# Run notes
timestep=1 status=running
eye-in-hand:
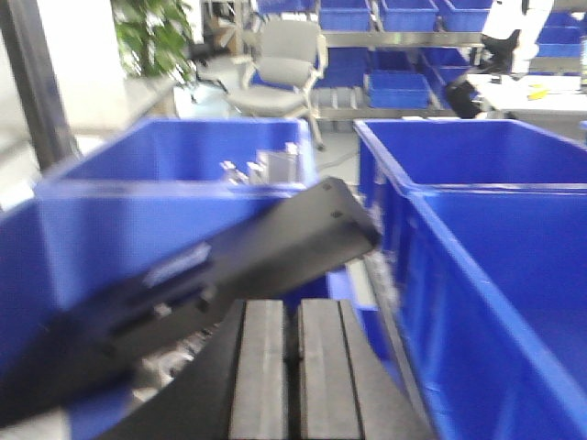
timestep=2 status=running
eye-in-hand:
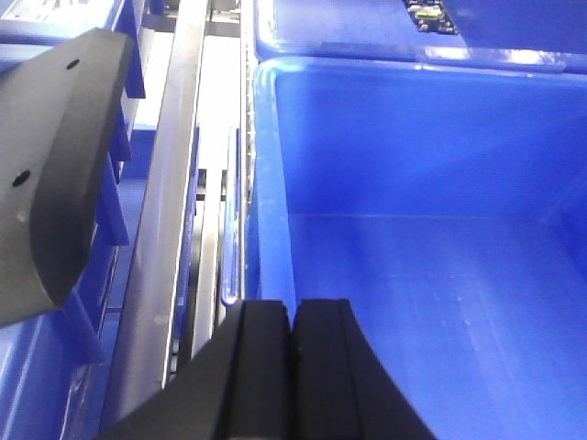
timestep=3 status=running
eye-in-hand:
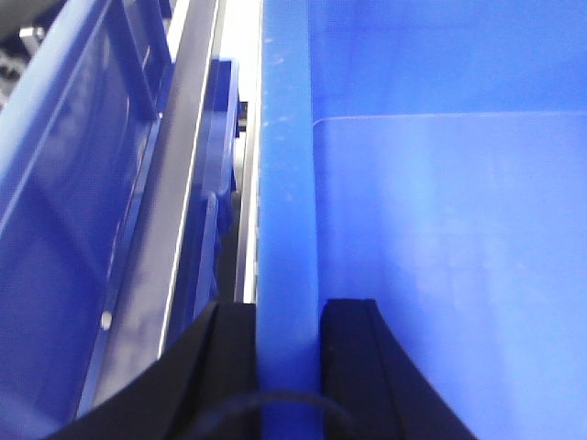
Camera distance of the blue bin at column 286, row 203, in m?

Approximately 0.114 metres.

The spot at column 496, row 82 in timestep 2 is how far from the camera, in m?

Approximately 0.367 metres.

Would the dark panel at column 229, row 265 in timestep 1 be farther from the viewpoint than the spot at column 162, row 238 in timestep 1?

No.

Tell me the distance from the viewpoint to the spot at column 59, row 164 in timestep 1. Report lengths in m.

Approximately 0.816 metres.

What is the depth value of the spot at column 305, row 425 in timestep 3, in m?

Approximately 0.085 metres.

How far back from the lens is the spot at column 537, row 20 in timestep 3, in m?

Approximately 0.257 metres.

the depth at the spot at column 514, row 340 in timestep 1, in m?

Approximately 0.309 metres.

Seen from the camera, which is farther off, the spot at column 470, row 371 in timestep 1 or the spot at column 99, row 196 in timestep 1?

The spot at column 99, row 196 in timestep 1.

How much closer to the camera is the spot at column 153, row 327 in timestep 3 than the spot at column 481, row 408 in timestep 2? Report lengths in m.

0.057 metres.

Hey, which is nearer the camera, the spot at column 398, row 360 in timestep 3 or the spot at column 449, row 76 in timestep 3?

The spot at column 398, row 360 in timestep 3.

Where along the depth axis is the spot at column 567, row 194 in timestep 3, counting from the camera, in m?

Approximately 0.300 metres.

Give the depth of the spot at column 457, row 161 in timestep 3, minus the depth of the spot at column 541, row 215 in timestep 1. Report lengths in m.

-0.275 metres.

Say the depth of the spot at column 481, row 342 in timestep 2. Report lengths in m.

Approximately 0.388 metres.

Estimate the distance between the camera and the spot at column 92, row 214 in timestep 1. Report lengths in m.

Approximately 0.561 metres.

